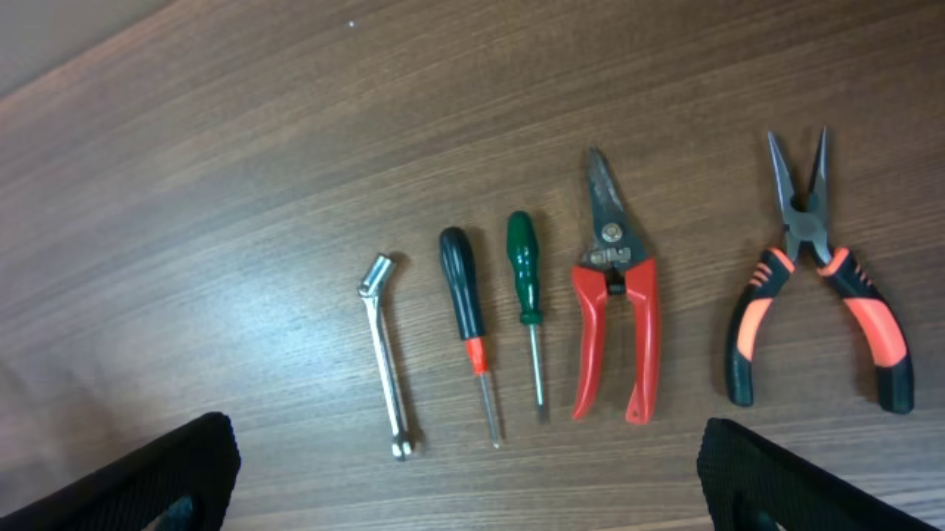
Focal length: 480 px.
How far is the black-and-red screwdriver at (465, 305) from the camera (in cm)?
32.3
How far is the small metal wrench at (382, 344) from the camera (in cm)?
34.3
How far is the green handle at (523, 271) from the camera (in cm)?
31.4
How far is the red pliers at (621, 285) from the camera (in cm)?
28.4
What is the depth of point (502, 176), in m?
0.336
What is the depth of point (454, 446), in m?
0.328
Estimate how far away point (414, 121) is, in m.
0.361
